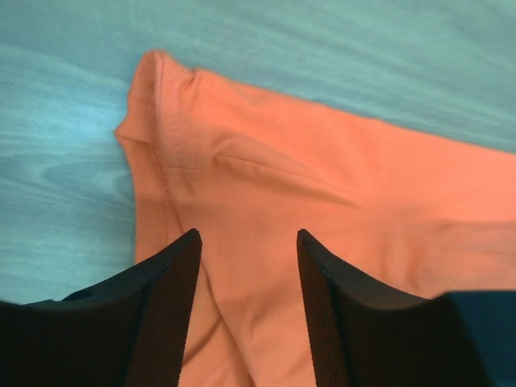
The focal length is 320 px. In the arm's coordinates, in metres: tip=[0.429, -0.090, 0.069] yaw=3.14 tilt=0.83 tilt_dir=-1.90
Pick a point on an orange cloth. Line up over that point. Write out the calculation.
Orange cloth: pixel (246, 164)
Where the gripper would land: (220, 213)
Error right in the image ~ 0.015 m
Error up in the image ~ 0.031 m
Image right, in the arm's axes = (cos(yaw), sin(yaw)) = (cos(3.14), sin(3.14)) = (-1.000, 0.002)
Image up, in the arm's axes = (-sin(yaw), cos(yaw)) = (-0.002, -1.000)
Move = error right * image right + error up * image up = 0.015 * (-1.000, 0.002) + 0.031 * (-0.002, -1.000) = (-0.015, -0.031) m
Target = tip + move = (0.429, -0.090) + (-0.015, -0.031) = (0.414, -0.121) m
Distance to move = sqrt((-0.015)**2 + (-0.031)**2) = 0.034 m
Already lined up (within 0.02 m)? 0.034 >= 0.02, so no
